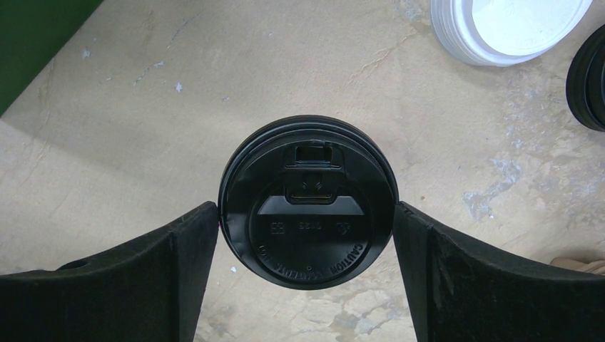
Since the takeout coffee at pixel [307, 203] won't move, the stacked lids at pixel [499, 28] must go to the left in the image to meet it.
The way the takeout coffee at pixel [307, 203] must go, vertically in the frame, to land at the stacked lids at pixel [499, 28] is up.
